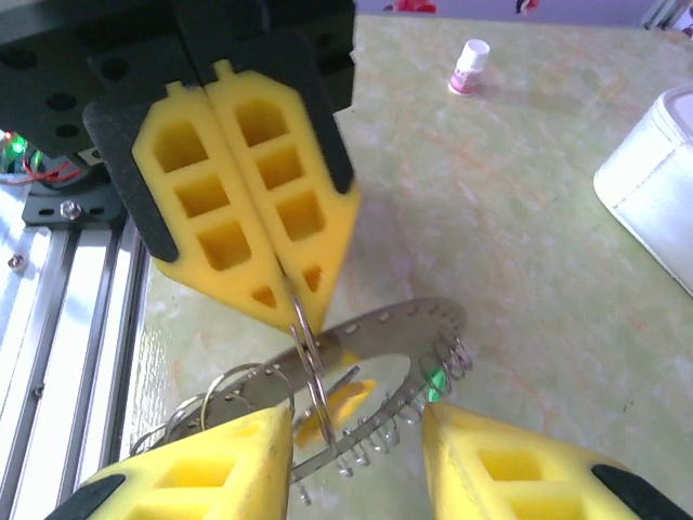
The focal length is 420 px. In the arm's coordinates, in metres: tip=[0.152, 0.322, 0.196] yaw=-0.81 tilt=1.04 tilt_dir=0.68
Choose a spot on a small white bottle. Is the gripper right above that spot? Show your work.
Small white bottle: pixel (468, 65)
Going straight down, the gripper lands at: (314, 503)
Gap right in the image ≈ 0.143 m
Gap up in the image ≈ 0.391 m
Image right, in the arm's axes = (cos(yaw), sin(yaw)) = (cos(-0.81), sin(-0.81)) = (0.689, -0.724)
Image up, in the arm's axes = (-sin(yaw), cos(yaw)) = (0.724, 0.689)
Move = gap right × image right + gap up × image up = 0.143 × (0.689, -0.724) + 0.391 × (0.724, 0.689) = (0.382, 0.166) m
Target = tip + move = (0.152, 0.322) + (0.382, 0.166) = (0.534, 0.488) m
Length of the move = √(0.382² + 0.166²) = 0.417 m
Lined up (within 0.02 m)? 0.417 ≥ 0.02, so no
